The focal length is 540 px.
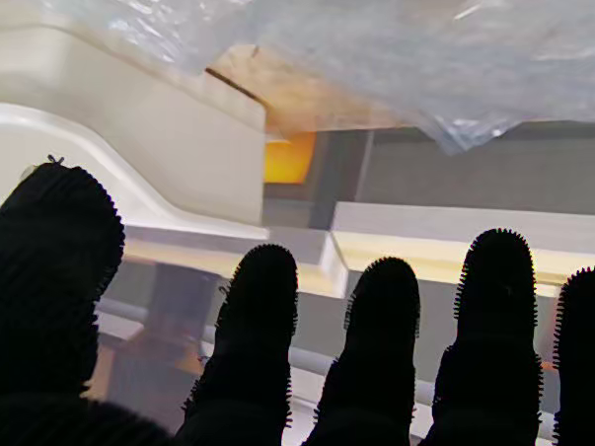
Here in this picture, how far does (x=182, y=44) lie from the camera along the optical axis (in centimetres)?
34.5

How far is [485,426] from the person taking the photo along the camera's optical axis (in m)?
0.10

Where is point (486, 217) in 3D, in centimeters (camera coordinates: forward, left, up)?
(46.3, -16.8, 0.5)

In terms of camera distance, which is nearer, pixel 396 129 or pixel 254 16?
pixel 254 16

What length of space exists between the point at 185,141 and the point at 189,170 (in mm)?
22

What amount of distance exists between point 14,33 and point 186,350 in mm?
416

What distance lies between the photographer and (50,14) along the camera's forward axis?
1.063 feet

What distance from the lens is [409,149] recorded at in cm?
53.2

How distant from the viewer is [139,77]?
37.8 centimetres

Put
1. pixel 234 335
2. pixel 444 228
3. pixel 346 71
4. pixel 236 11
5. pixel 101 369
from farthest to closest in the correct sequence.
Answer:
pixel 101 369 > pixel 444 228 > pixel 346 71 > pixel 236 11 > pixel 234 335

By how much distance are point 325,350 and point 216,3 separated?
0.35m

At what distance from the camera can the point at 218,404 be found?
0.11m

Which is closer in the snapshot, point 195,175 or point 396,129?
point 195,175

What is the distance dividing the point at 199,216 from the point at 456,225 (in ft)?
0.74

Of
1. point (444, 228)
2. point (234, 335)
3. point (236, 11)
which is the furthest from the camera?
point (444, 228)

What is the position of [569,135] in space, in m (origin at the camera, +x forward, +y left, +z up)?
(0.440, -0.233, 0.074)

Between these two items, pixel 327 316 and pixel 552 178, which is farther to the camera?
pixel 327 316

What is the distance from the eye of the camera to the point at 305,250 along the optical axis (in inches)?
22.71

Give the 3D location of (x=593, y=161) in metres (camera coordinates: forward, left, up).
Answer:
(0.423, -0.244, 0.051)

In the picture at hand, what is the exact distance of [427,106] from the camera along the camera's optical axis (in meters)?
0.45

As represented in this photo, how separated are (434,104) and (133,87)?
0.24 meters

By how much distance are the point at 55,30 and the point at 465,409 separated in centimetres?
32.1

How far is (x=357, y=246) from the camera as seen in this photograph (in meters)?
0.54
